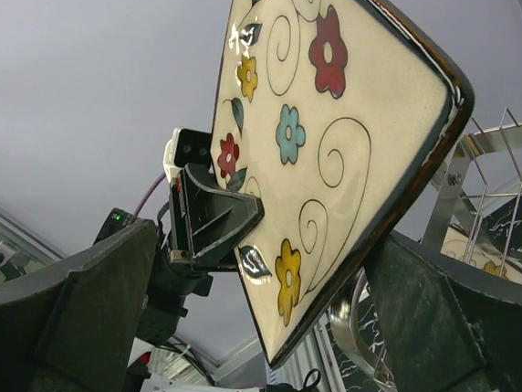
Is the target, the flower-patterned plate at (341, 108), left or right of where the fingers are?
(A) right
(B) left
A
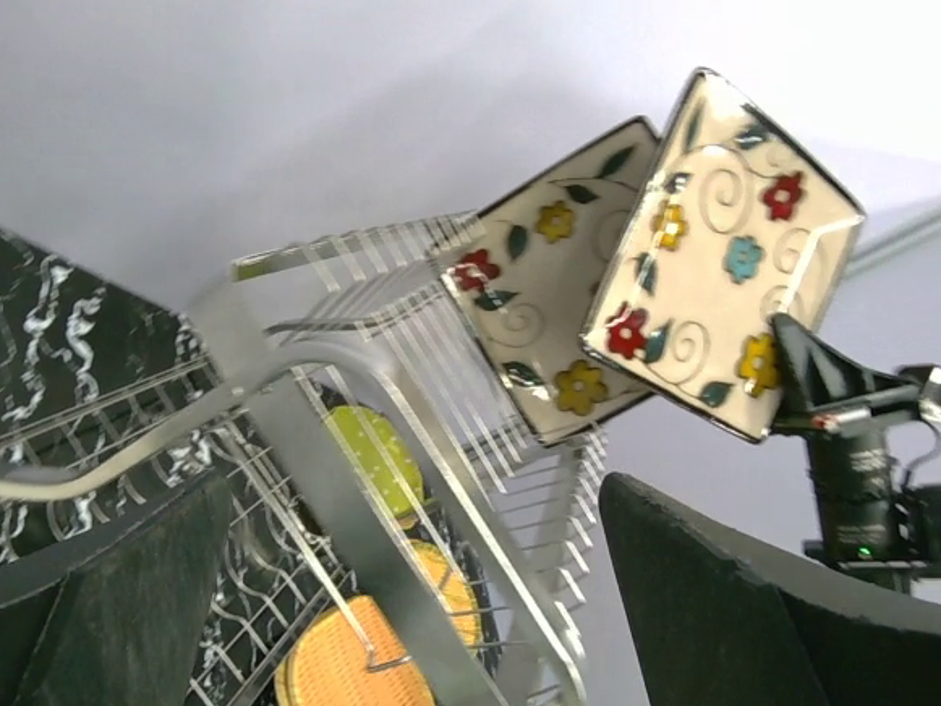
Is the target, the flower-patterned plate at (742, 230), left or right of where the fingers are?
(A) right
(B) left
A
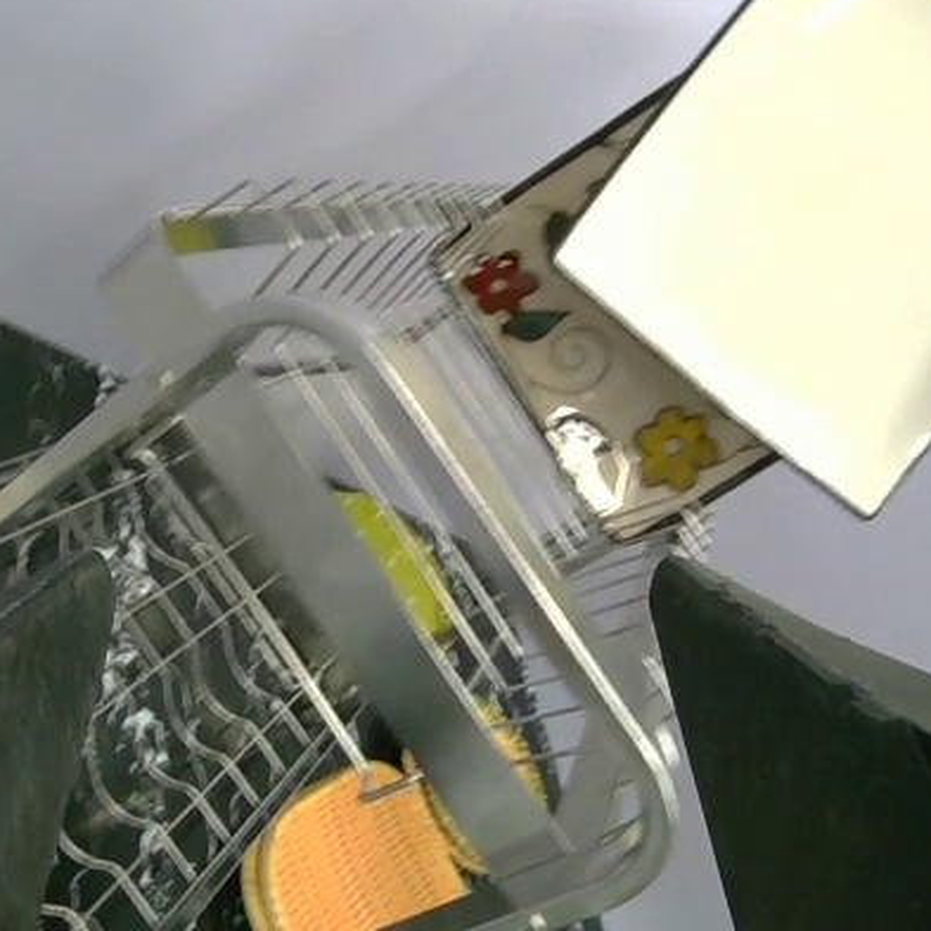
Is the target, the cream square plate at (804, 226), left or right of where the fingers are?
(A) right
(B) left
A
